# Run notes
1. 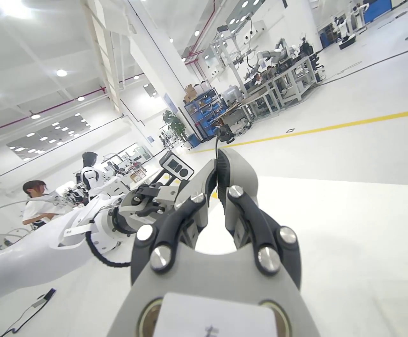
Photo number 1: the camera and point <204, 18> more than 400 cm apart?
yes
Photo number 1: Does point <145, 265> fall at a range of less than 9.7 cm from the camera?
yes
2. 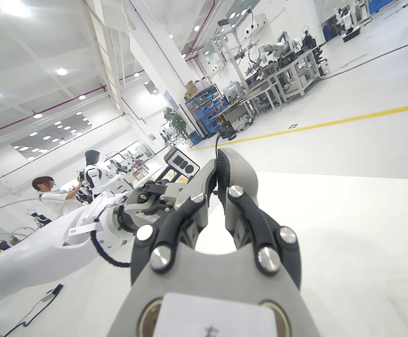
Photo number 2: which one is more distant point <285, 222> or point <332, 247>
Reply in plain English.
Probably point <285, 222>.
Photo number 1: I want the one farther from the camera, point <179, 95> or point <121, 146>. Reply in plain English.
The farther one is point <121, 146>.
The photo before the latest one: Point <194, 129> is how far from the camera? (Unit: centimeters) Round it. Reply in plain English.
495 cm or so.
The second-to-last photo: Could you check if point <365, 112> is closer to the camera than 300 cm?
yes
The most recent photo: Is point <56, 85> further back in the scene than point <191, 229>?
yes
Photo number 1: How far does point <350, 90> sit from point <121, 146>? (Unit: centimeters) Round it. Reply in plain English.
Around 750 cm.
